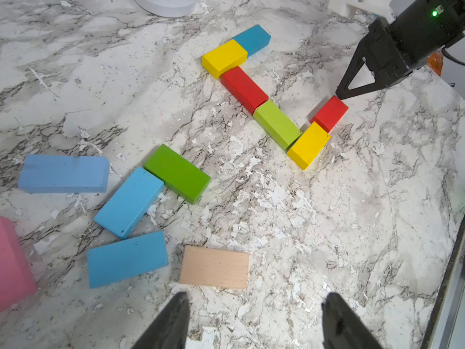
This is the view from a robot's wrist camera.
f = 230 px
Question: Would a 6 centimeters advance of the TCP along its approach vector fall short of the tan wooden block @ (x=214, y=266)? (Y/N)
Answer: Y

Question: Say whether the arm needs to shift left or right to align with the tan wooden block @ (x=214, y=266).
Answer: left

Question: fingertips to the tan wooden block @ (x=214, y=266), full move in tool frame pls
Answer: 3.6 centimeters left; 7.9 centimeters down; 8.7 centimeters forward

